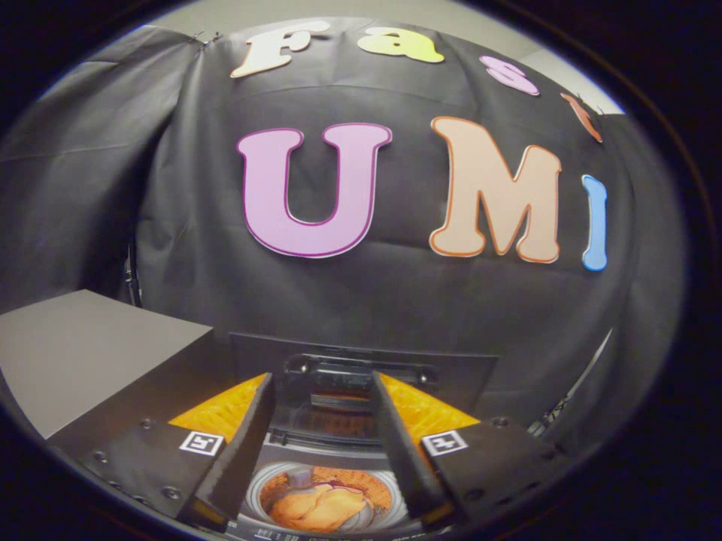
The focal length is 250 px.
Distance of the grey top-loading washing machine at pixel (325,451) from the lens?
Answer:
From the lens, the grey top-loading washing machine at pixel (325,451) is about 28.7 cm away.
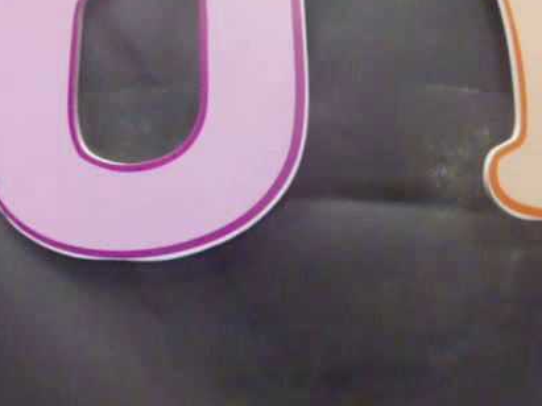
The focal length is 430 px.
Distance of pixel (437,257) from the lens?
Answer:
From the lens, pixel (437,257) is about 25.2 cm away.
